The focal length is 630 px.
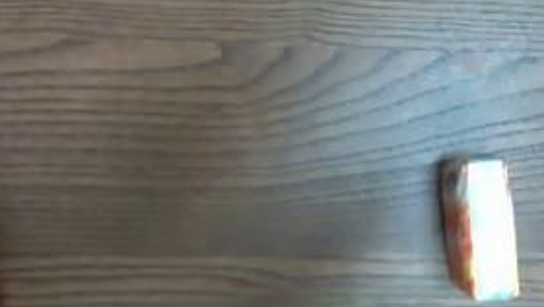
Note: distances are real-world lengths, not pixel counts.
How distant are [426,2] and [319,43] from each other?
6.7cm

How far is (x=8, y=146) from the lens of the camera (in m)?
0.388

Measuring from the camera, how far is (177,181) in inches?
14.94

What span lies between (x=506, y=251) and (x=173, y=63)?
0.697ft

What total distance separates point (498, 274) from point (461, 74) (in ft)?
0.403

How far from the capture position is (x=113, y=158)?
1.256 ft

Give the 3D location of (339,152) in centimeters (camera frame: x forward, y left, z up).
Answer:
(37.1, -4.0, 0.1)

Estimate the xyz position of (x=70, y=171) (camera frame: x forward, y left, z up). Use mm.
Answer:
(385, 109, -11)

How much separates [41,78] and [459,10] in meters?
0.239

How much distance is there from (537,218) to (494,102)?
76mm

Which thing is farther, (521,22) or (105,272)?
(105,272)

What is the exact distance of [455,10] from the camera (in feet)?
1.195

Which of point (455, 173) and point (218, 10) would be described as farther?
point (218, 10)

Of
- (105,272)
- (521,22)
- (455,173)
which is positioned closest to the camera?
(455,173)

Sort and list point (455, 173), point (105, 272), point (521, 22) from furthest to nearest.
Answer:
point (105, 272) > point (521, 22) > point (455, 173)

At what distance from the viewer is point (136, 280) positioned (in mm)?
382

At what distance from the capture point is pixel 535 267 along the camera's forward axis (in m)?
0.359

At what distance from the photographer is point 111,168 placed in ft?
1.257

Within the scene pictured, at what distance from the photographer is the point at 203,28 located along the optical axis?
378 mm

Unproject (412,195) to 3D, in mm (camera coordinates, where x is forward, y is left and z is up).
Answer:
(367, -84, -25)

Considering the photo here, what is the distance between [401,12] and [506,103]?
8.3 centimetres

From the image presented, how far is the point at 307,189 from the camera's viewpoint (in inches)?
14.67

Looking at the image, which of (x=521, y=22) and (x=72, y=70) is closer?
(x=521, y=22)
